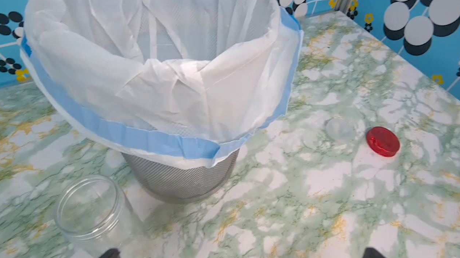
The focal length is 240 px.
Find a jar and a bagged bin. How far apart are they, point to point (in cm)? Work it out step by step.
Jar: at (97, 220), depth ≈ 20.7 cm
Bagged bin: at (162, 42), depth ≈ 39.0 cm
Difference across the image ≈ 20.0 cm
Depth difference = 39.0 - 20.7 = 18.3 cm
Straight-line distance = sqrt(difference across the image^2 + depth difference^2) = sqrt(20.0^2 + 18.3^2) = 27.1 cm
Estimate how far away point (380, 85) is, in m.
0.639
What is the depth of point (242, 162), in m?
0.456
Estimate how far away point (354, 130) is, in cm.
53.3
